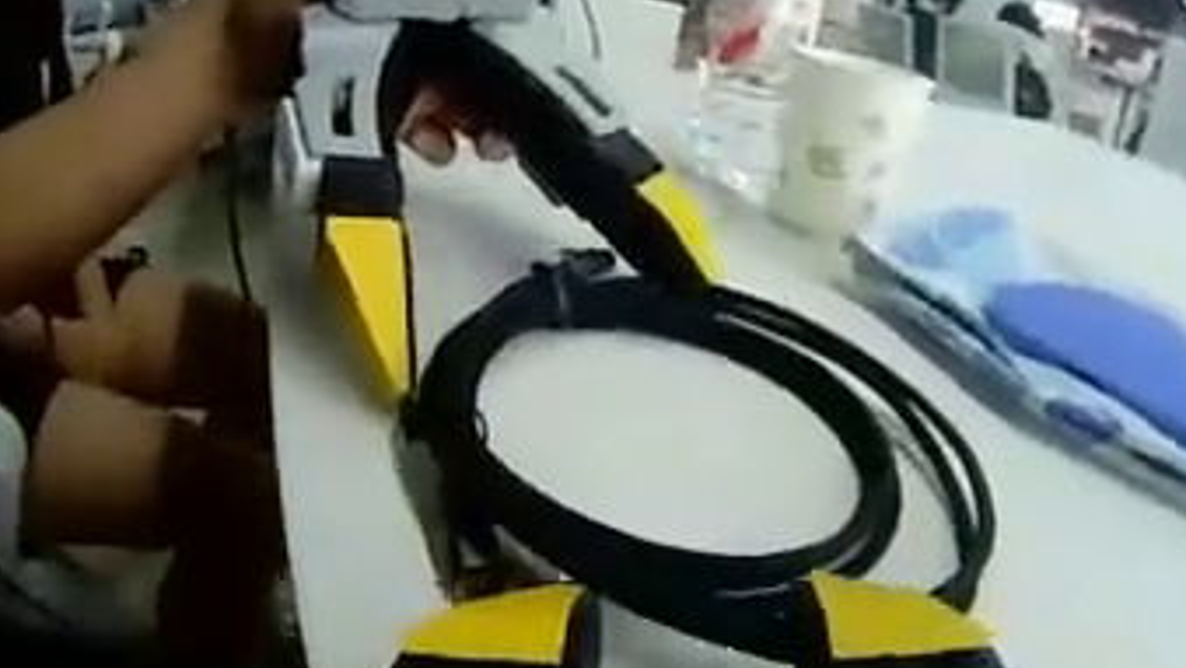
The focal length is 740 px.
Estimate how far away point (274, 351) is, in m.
0.185
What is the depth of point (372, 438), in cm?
16.2
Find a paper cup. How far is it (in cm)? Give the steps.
Location: (851, 113)
Edge pixels: (783, 132), (902, 162)
Span in pixels = √((902 - 783)² + (162 - 132)²) = 123 px
Real span ≈ 5.7 cm
Distance from the camera = focal length × real span / span in pixels = 740 × 5.7 / 123 = 34.3 cm
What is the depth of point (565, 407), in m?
0.190
